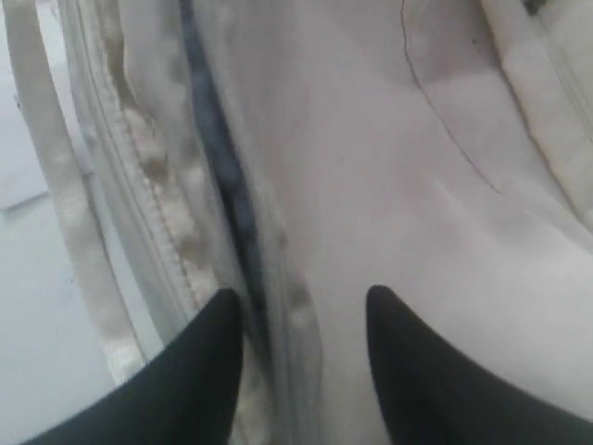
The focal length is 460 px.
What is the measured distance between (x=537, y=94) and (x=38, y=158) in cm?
32.2

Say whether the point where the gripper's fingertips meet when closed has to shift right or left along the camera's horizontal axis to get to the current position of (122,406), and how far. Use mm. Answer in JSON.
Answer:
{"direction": "left", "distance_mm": 28}

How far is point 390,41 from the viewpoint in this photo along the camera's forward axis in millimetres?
290

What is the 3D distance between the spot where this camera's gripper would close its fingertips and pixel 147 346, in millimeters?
173

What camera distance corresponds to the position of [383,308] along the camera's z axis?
4.03 inches

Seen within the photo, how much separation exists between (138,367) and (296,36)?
205mm

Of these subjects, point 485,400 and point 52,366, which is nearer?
point 485,400

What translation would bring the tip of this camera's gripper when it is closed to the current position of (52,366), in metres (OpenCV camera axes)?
(-0.136, 0.057, 0.135)

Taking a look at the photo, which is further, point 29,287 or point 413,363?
point 29,287

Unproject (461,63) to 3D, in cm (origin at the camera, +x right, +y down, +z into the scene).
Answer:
(11.4, -9.5, 31.5)

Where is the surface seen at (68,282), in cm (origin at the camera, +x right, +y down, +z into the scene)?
(-13.0, 4.5, 26.4)

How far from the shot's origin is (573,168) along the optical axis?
30.7cm

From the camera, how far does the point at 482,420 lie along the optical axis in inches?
2.44

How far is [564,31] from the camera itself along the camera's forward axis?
31.7 cm

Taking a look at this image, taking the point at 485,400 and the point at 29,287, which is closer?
the point at 485,400

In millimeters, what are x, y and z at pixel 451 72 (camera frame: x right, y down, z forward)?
(106, -88, 311)

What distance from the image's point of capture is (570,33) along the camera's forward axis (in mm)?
316

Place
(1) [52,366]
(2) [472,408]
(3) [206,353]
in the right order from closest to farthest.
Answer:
1. (2) [472,408]
2. (3) [206,353]
3. (1) [52,366]

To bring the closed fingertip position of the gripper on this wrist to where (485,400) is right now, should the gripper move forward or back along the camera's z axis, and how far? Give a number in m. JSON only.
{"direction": "back", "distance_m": 0.053}

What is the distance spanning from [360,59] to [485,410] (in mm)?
245

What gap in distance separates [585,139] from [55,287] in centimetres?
34.6

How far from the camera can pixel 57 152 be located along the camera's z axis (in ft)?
0.893

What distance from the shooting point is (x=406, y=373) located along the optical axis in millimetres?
84

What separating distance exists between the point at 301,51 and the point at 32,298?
8.13 inches

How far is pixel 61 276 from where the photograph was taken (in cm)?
26.4

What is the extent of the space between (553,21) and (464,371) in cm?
32.2

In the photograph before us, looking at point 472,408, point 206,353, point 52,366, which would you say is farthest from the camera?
point 52,366
